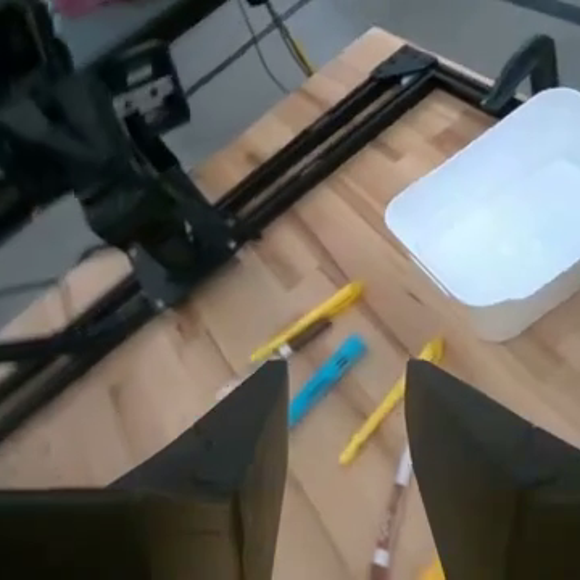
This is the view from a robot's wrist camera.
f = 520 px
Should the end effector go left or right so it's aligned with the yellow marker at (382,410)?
My answer: right.
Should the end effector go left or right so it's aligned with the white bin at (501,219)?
My answer: right.
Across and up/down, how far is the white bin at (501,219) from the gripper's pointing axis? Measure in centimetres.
To line the gripper up with the white bin at (501,219) in its own frame, it should move 17.7 cm to the right and 5.2 cm down.
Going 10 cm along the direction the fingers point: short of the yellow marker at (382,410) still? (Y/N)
Y
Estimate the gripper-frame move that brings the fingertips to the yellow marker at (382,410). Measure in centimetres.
Shift 5.7 cm to the right, 19.0 cm down and 28.1 cm forward.
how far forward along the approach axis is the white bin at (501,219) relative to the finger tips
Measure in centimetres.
Around 38.7 cm to go.
